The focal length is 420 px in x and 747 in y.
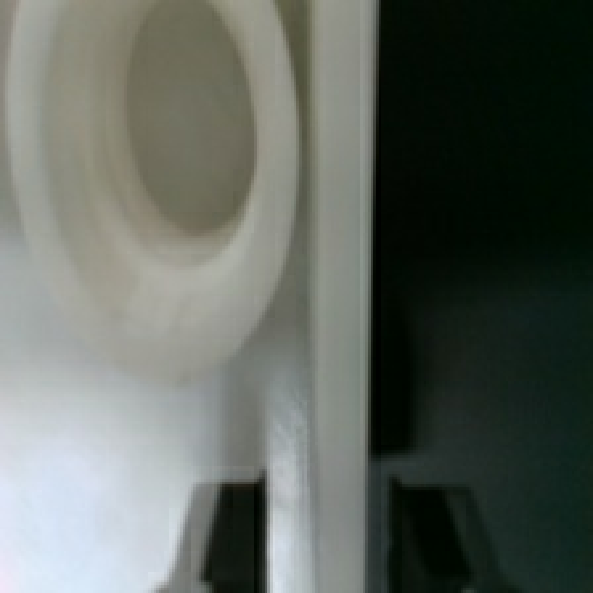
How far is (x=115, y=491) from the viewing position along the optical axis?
0.310 feet

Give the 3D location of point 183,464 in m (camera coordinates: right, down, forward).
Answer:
(-0.026, 0.022, 0.094)

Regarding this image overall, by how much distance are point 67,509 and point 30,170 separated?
44 mm

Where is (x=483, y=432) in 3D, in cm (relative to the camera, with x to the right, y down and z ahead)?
(4.3, 1.9, 9.9)

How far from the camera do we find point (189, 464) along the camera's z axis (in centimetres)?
9.5

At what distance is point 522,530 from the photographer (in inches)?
4.13

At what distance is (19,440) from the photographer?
9.1cm

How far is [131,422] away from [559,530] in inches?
4.13

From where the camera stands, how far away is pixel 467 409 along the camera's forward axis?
0.10 metres

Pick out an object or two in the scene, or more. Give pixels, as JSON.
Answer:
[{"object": "round moulded socket", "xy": [160, 160]}]

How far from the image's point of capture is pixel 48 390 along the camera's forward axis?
0.292ft

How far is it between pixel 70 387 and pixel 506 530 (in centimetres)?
10.4

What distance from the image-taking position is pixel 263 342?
91mm

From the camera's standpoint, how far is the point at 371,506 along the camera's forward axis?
100 millimetres
